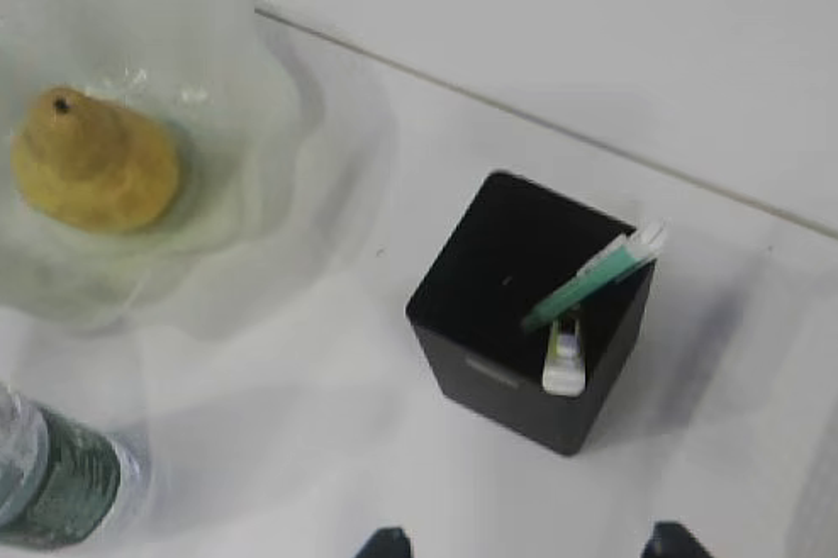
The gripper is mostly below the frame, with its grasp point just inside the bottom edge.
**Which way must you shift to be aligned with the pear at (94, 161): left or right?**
left

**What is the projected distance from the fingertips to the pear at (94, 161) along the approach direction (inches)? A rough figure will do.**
12 inches

